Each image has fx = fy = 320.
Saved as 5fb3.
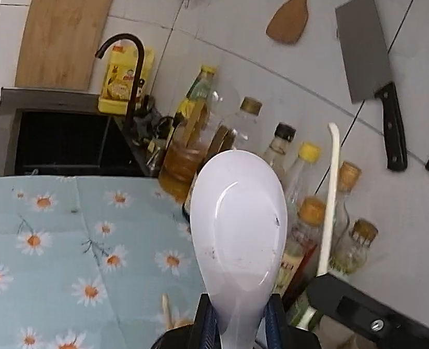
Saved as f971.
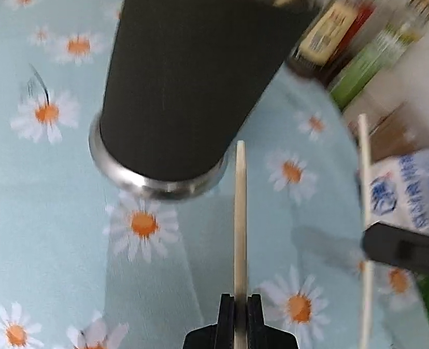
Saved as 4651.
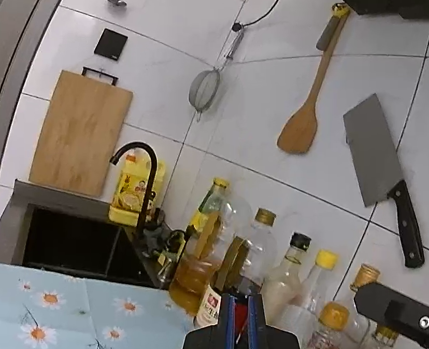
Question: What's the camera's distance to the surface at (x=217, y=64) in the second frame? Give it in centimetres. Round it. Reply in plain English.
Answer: Close to 16 cm.

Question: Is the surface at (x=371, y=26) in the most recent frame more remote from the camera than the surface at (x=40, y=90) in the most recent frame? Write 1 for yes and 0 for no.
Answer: 0

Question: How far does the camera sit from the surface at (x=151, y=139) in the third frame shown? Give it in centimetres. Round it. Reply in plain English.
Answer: The surface at (x=151, y=139) in the third frame shown sits about 109 cm away.

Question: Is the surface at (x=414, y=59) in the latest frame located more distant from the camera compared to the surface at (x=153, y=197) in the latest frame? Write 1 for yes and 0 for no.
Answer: 0

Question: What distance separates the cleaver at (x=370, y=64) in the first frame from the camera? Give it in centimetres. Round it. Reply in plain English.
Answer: The camera is 42 cm from the cleaver at (x=370, y=64) in the first frame.

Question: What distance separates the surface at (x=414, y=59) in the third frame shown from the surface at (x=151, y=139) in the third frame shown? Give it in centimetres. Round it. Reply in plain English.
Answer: It's about 85 cm.

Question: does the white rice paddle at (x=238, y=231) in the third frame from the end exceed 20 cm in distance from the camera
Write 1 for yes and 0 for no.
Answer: 0

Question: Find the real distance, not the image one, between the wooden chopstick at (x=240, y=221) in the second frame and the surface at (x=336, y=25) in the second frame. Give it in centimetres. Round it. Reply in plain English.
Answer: Around 34 cm.

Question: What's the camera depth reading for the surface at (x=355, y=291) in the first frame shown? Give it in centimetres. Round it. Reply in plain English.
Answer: Looks like 14 cm.

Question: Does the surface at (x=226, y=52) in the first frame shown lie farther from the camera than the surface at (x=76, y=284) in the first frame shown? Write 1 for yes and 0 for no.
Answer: 1

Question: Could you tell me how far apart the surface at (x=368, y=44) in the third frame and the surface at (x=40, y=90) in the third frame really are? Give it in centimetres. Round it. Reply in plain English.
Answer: Around 91 cm, point to point.

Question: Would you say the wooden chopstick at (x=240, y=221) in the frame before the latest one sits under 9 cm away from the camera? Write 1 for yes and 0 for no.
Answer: 0

